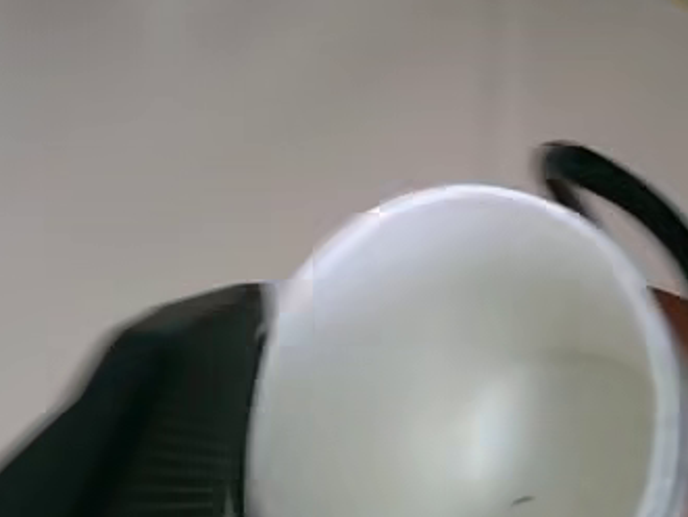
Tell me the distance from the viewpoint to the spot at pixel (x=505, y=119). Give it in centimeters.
Looks like 27.9 cm.
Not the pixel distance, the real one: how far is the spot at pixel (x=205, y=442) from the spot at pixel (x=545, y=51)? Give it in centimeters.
They're about 23.4 cm apart.
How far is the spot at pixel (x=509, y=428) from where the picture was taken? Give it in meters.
It's roughly 0.194 m from the lens.
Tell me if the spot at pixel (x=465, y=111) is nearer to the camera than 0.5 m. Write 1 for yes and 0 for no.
1
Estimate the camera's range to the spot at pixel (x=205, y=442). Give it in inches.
It's about 3.3 in away.
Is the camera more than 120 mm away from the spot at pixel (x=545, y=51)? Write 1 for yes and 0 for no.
1
